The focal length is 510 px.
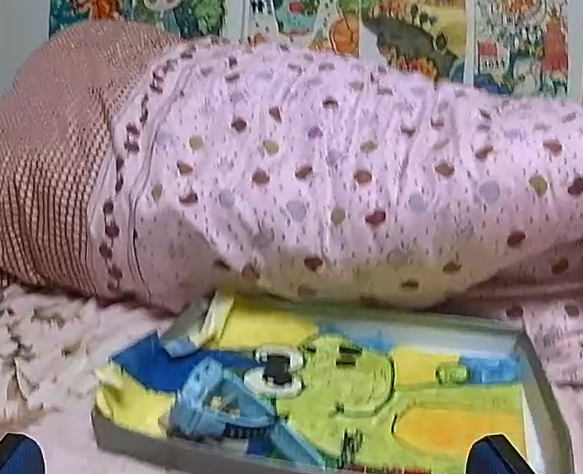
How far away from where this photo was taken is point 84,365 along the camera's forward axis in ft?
1.489

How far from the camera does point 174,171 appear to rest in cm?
52.2

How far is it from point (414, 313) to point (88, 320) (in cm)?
36.0

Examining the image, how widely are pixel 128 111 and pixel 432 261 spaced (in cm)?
38.6

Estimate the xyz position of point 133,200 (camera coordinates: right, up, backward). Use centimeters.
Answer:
(-16.4, 4.0, -51.3)

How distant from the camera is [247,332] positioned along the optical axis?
528 mm

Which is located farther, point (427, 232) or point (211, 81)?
point (211, 81)

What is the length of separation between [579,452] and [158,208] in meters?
0.448

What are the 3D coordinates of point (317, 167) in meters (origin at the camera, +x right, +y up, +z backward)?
(0.027, 0.070, -0.512)

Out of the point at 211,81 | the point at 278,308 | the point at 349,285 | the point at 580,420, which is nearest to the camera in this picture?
the point at 580,420

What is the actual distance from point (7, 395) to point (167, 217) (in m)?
0.231

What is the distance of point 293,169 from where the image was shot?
0.520m

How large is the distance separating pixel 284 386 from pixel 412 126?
0.995ft

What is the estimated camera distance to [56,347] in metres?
0.464

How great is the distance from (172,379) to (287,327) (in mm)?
144

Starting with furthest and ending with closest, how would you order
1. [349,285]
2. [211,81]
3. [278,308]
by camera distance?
[211,81], [278,308], [349,285]

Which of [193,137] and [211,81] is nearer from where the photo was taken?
[193,137]

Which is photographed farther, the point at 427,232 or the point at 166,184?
the point at 166,184

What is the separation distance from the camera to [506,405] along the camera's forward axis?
41.1cm

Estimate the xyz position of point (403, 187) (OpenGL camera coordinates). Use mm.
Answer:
(106, 48, -471)

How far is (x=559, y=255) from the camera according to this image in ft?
1.648

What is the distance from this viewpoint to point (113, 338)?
508 millimetres

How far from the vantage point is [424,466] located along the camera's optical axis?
13.23 inches
